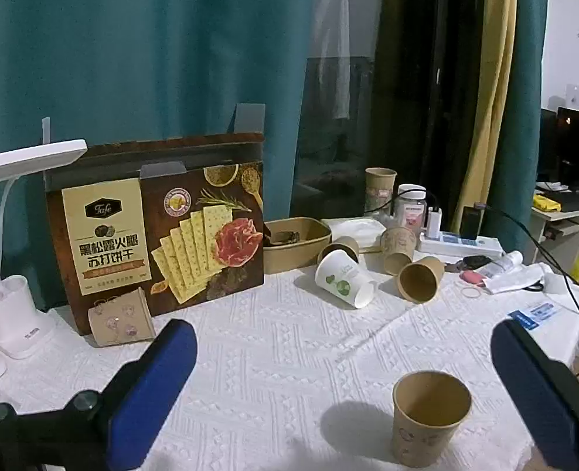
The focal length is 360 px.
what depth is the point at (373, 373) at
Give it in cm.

Its depth is about 42.9 centimeters.

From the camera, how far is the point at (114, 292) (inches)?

Close to 18.9 inches.

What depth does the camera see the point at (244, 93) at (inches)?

Roughly 24.0 inches.

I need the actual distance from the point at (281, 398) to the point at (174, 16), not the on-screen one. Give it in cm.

About 59.4 centimeters apart.

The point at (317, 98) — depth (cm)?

The point at (317, 98) sits about 157.1 centimeters away.

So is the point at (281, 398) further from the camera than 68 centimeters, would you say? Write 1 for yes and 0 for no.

0

